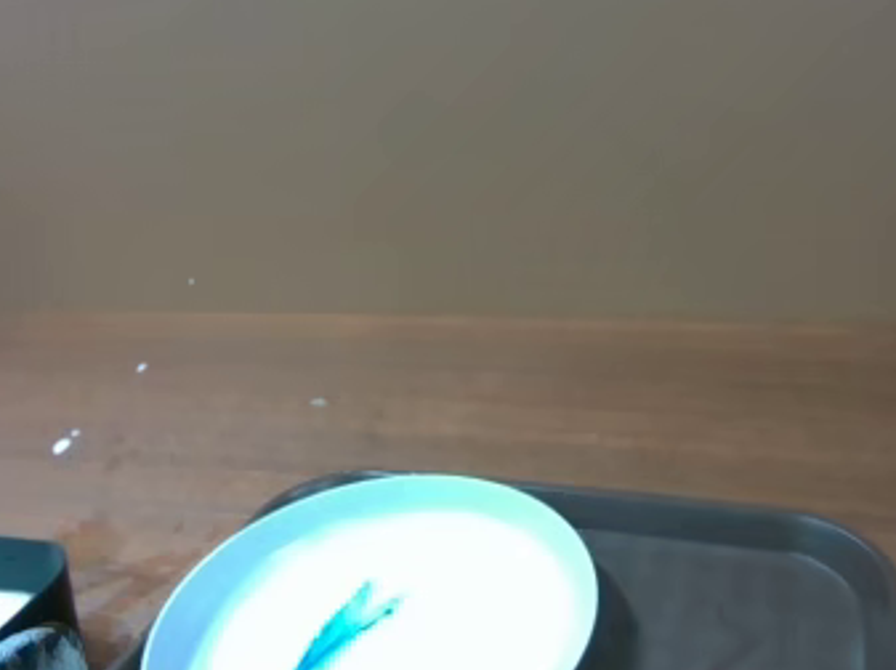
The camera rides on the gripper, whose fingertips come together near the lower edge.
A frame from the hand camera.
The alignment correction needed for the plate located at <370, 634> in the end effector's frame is 6cm left and 19cm down.
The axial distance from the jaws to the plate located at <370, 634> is 21cm.
